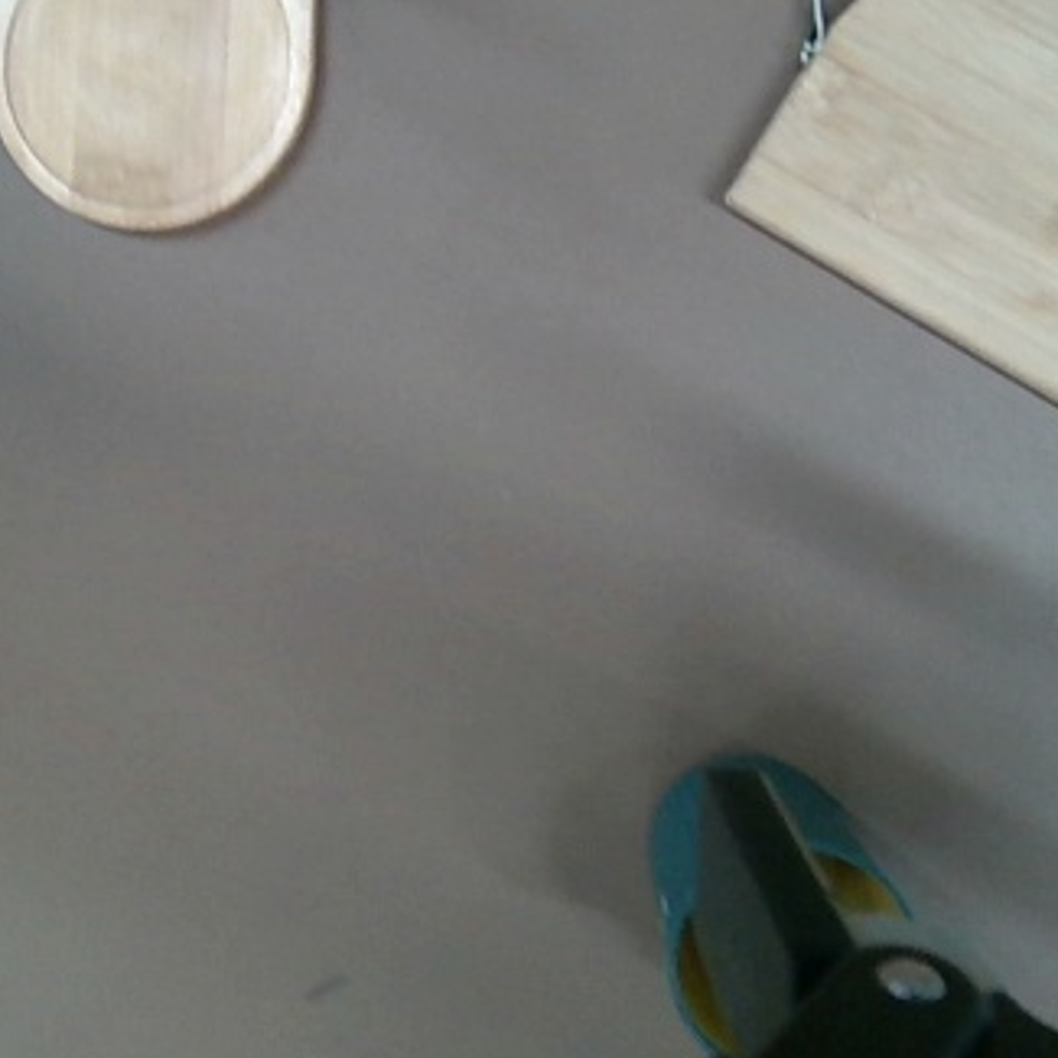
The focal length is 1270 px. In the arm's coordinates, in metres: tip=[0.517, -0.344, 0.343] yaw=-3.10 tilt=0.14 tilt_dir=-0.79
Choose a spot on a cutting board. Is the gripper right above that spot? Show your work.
Cutting board: at (926, 154)
Going straight down, the gripper lands at: (463, 527)
Offset right in the image ≈ 0.180 m
Offset up in the image ≈ 0.142 m
Image right, in the arm's axes = (cos(yaw), sin(yaw)) = (cos(-3.10), sin(-3.10)) = (-0.999, -0.042)
Image up, in the arm's axes = (-sin(yaw), cos(yaw)) = (0.042, -0.999)
Move = offset right × image right + offset up × image up = 0.180 × (-0.999, -0.042) + 0.142 × (0.042, -0.999) = (-0.174, -0.149) m
Target = tip + move = (0.517, -0.344) + (-0.174, -0.149) = (0.343, -0.493) m
Distance to move = √((-0.174)² + (-0.149)²) = 0.229 m
Lined up (within 0.02 m)? 0.229 ≥ 0.02, so no
